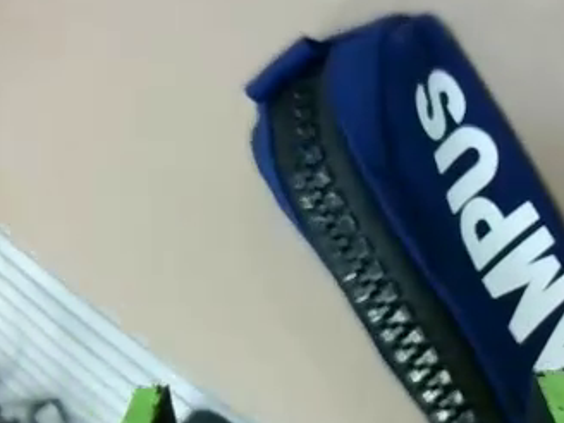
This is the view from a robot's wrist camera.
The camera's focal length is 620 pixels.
What distance separates the pouch seen at x=451, y=243 from the camera? Give it in cm. Use a full sentence. -> The camera depth at the pouch seen at x=451, y=243 is 20.2 centimetres.
the depth at the spot at pixel x=35, y=172? Give it in cm. Use a full sentence. -> The distance from the camera to the spot at pixel x=35, y=172 is 37.7 centimetres.
camera to the spot at pixel x=494, y=238 distance pls
Give it in cm. Use a full sentence. -> From the viewpoint of this photo, the spot at pixel x=494, y=238 is 22.0 centimetres away.
How far away from the viewer does the spot at pixel x=506, y=4 sit? Give it in cm. Use a full sentence. -> The distance from the camera to the spot at pixel x=506, y=4 is 22.1 centimetres.
Estimate the distance between the camera and the spot at pixel x=336, y=74. Give it in cm. Use a full sentence. -> The estimated depth of the spot at pixel x=336, y=74 from the camera is 18.9 centimetres.
